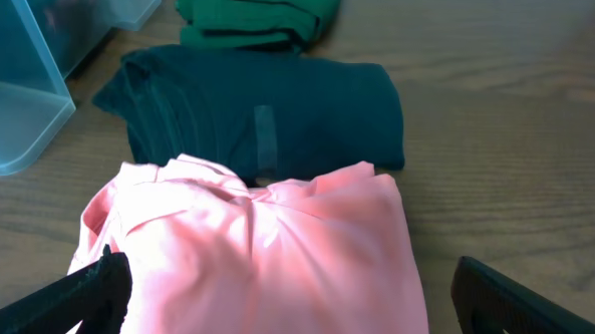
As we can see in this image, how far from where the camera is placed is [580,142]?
28.0cm

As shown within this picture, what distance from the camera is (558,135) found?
281mm

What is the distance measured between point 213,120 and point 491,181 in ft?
0.686

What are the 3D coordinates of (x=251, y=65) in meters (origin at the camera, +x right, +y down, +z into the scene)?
(-0.035, -0.077, 0.243)

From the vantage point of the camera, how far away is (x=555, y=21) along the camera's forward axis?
0.388 m

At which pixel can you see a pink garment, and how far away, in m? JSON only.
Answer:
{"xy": [263, 254], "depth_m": 0.160}

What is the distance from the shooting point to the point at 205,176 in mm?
185

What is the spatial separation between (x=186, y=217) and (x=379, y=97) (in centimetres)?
15.9

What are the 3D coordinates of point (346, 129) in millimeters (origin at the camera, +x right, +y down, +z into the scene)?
(33, -25, 223)

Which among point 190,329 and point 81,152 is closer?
point 190,329

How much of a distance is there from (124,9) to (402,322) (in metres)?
0.351

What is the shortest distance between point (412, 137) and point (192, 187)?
17.8cm

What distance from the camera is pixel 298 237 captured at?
0.540 ft

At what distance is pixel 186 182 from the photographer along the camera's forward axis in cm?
17.2

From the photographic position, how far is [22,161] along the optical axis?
0.706 feet

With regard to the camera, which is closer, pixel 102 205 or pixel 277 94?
pixel 102 205

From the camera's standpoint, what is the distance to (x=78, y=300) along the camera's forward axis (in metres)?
0.072

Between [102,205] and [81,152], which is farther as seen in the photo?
[81,152]
